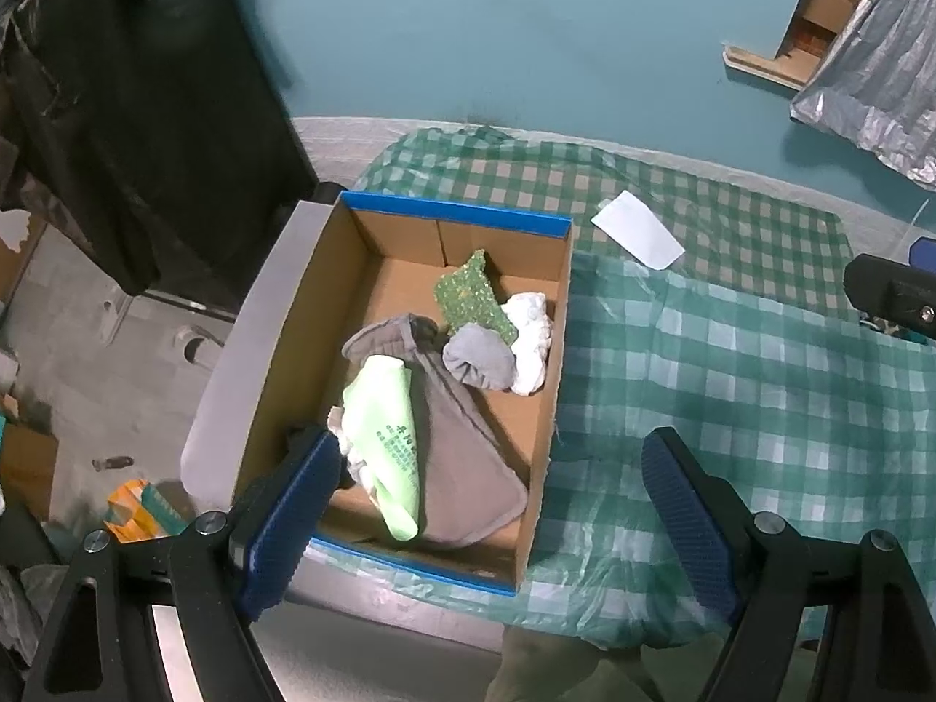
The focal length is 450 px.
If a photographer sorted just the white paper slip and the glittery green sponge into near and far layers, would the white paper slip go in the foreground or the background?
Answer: the background
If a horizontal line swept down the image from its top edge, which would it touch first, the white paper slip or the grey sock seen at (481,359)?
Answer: the white paper slip
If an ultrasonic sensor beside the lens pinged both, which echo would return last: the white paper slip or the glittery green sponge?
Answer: the white paper slip
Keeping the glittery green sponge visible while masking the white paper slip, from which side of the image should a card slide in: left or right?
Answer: right
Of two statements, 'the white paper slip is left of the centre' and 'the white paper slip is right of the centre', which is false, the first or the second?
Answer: the first
